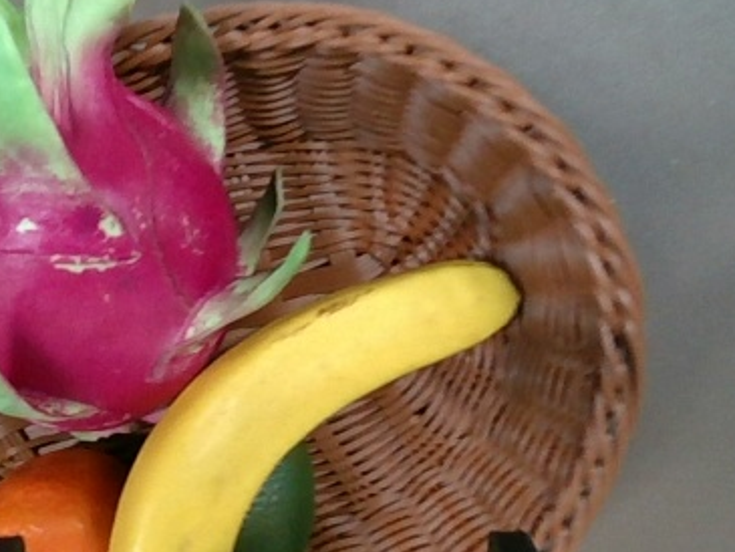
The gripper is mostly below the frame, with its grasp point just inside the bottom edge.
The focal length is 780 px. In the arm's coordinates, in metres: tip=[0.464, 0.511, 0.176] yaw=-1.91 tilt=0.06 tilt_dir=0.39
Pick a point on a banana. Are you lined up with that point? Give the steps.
Banana: at (258, 401)
Spot straight below the gripper: (283, 439)
Gap right in the picture ≈ -0.007 m
Gap up in the picture ≈ 0.012 m
Picture right, in the arm's axes = (cos(yaw), sin(yaw)) = (cos(-1.91), sin(-1.91)) = (-0.333, -0.943)
Picture up, in the arm's axes = (-sin(yaw), cos(yaw)) = (0.943, -0.333)
Move = gap right × picture right + gap up × picture up = -0.007 × (-0.333, -0.943) + 0.012 × (0.943, -0.333) = (0.014, 0.003) m
Goal = tip + move = (0.464, 0.511) + (0.014, 0.003) = (0.478, 0.514) m
Distance to move = √(0.014² + 0.003²) = 0.014 m
Lined up (within 0.02 m)? 0.014 < 0.02, so yes
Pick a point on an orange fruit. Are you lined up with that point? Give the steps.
Orange fruit: at (57, 502)
Spot straight below the gripper: (283, 439)
Gap right in the picture ≈ -0.080 m
Gap up in the picture ≈ -0.028 m
Picture right, in the arm's axes = (cos(yaw), sin(yaw)) = (cos(-1.91), sin(-1.91)) = (-0.333, -0.943)
Picture up, in the arm's axes = (-sin(yaw), cos(yaw)) = (0.943, -0.333)
Move = gap right × picture right + gap up × picture up = -0.080 × (-0.333, -0.943) + (-0.028) × (0.943, -0.333) = (0.000, 0.085) m
Goal = tip + move = (0.464, 0.511) + (0.000, 0.085) = (0.464, 0.596) m
Distance to move = √(0.000² + 0.085²) = 0.085 m
Lined up (within 0.02 m)? 0.085 ≥ 0.02, so no
